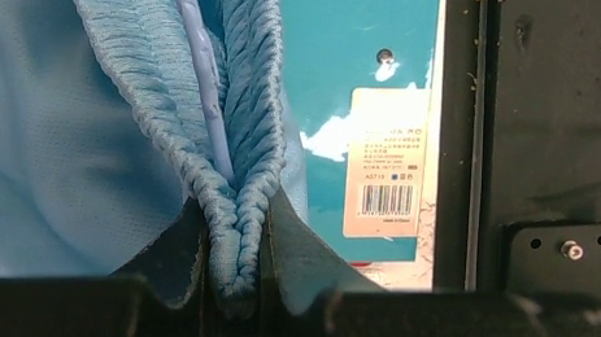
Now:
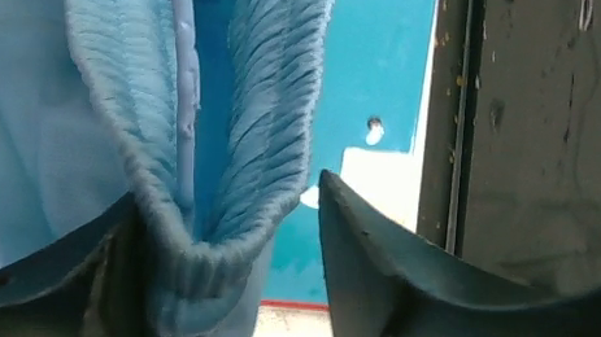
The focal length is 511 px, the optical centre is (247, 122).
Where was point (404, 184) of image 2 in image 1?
[423, 123]
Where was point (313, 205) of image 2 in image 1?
[322, 156]
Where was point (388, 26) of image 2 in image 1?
out of view
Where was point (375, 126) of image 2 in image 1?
[386, 59]
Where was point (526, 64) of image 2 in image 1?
out of view
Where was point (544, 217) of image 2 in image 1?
[581, 142]
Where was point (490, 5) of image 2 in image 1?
out of view
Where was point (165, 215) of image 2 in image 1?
moved
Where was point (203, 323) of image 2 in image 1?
moved
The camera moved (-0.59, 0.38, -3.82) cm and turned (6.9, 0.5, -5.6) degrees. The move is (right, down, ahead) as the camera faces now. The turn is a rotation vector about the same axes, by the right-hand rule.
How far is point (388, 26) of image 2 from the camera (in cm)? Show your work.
In image 1: out of view, so can't triangulate
Depth ~ 28.7 cm
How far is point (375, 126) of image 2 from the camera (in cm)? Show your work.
In image 1: (386, 59)
Lens distortion: small
Corrected for the turn = (386, 59) rotated by (-6.9, -0.5, 5.6) degrees = (383, 134)
Shift in x = 383 - 375 = 8 px, too small to triangulate
Depth ~ 29.1 cm
